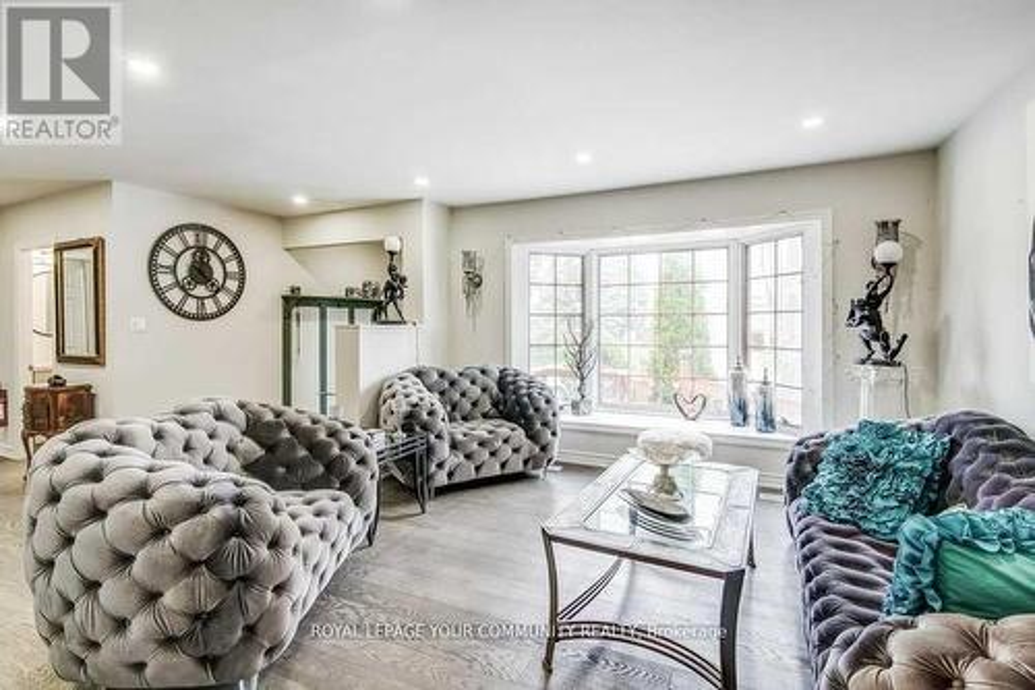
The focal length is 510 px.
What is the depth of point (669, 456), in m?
2.149
